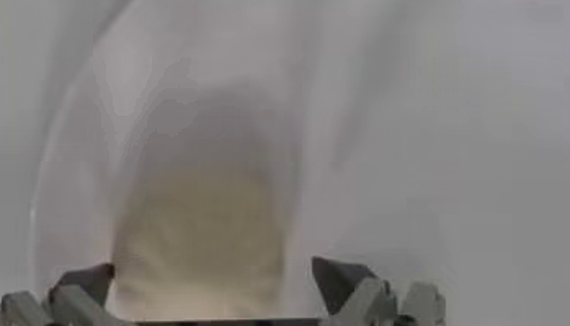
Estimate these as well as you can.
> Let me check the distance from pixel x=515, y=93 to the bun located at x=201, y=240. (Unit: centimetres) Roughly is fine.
17 centimetres
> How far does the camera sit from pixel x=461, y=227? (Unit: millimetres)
286 millimetres
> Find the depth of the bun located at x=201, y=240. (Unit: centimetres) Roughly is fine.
27 centimetres
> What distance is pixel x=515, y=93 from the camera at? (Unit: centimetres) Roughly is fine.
28 centimetres
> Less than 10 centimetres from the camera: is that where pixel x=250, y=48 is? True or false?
false
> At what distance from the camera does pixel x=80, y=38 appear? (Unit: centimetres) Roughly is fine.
25 centimetres
